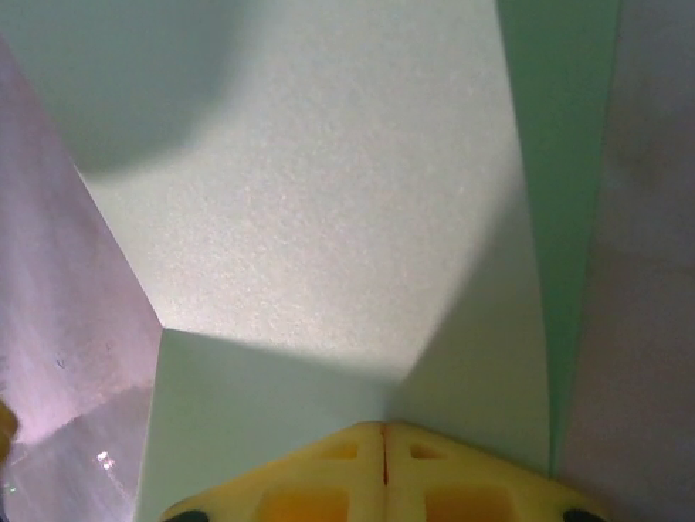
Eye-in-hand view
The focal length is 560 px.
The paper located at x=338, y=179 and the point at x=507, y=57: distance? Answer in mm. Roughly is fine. 32mm
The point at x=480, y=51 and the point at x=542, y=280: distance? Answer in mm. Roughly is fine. 28mm
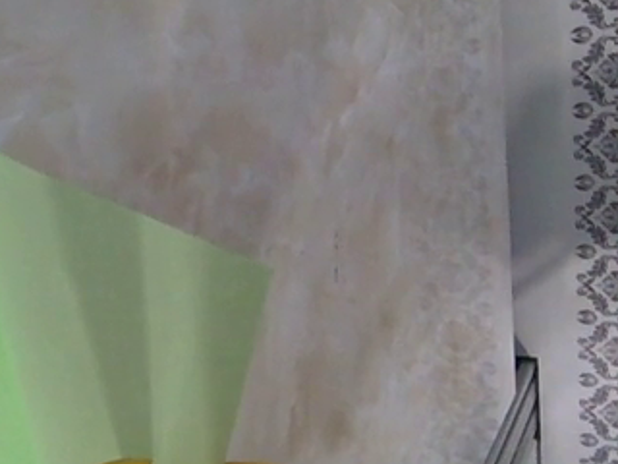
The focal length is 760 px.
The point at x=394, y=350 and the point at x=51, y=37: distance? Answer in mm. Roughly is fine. 264mm
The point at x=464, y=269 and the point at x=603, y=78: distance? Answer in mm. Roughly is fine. 233mm
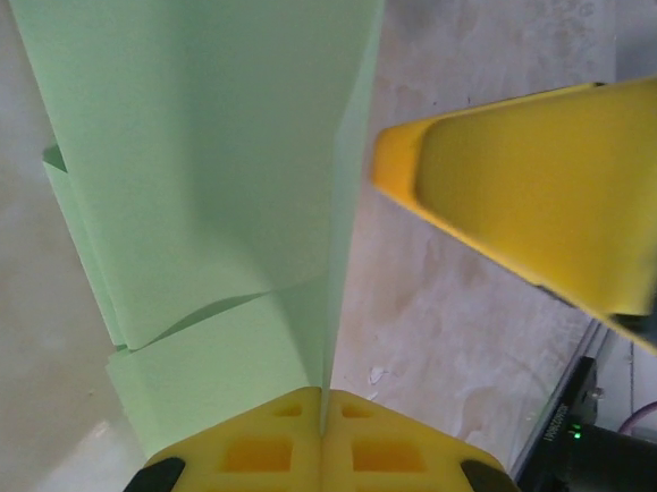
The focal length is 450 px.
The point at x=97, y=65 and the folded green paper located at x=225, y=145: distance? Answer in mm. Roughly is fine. 34mm
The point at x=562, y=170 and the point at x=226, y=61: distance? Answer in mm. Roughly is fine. 86mm
